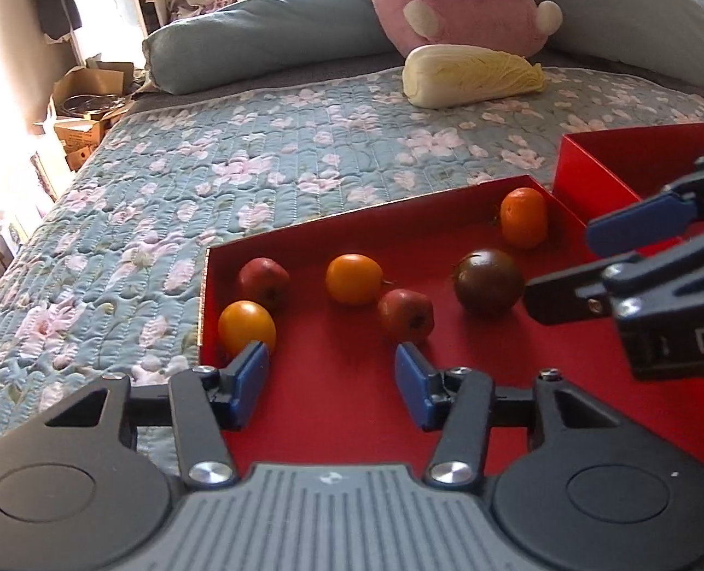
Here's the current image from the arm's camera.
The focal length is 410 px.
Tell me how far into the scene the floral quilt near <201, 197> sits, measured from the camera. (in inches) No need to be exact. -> 15 inches.
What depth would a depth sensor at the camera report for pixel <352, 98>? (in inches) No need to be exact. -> 20 inches.
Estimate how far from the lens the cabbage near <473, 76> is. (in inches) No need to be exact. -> 17 inches.
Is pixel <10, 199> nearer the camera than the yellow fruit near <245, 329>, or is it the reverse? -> The yellow fruit near <245, 329>.
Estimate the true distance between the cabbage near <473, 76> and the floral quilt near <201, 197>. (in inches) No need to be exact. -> 14 inches.
